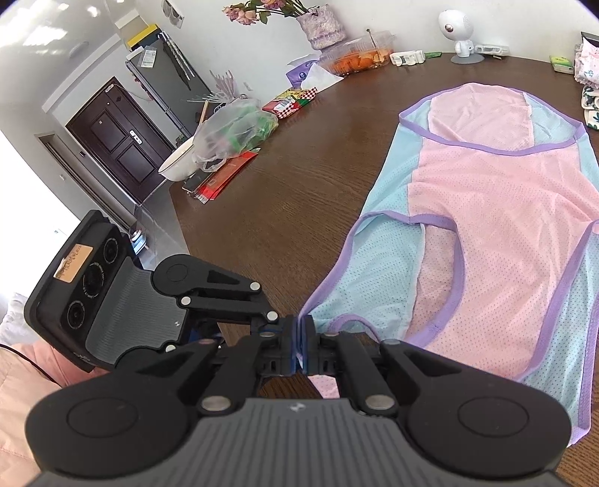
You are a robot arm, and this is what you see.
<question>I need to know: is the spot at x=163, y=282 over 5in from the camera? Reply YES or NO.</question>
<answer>YES.</answer>
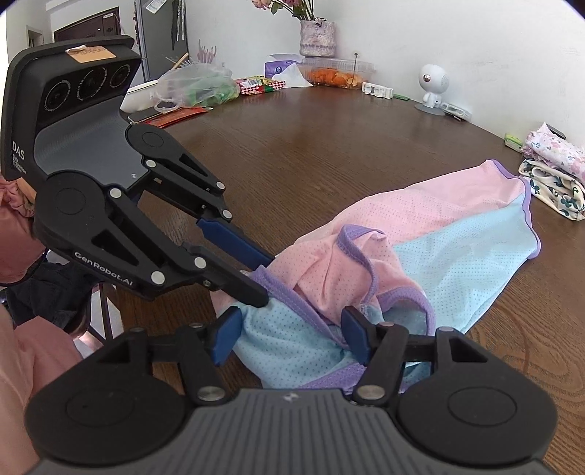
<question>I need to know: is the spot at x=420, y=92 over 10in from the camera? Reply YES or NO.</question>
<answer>YES.</answer>
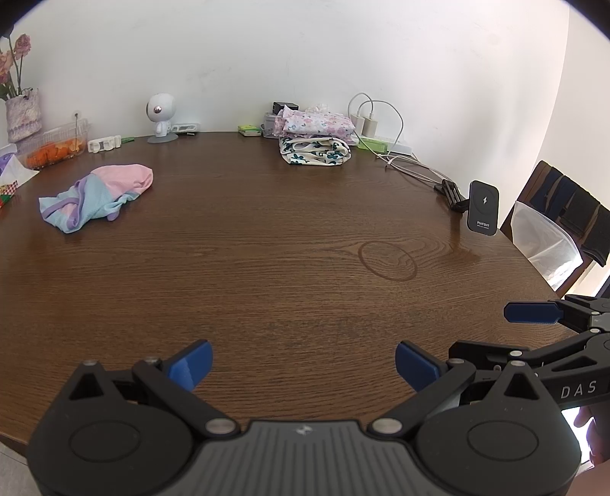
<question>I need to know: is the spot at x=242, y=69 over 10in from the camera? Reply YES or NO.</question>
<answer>YES.</answer>
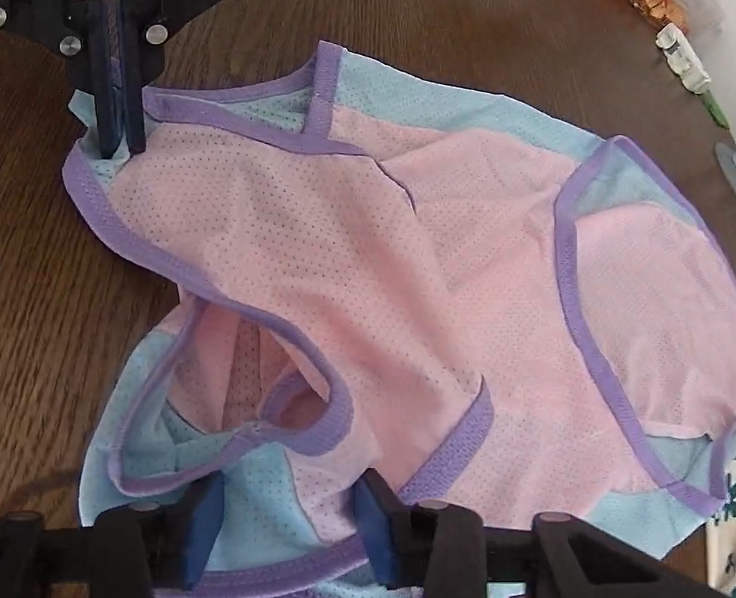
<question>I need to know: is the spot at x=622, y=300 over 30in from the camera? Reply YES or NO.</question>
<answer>NO.</answer>
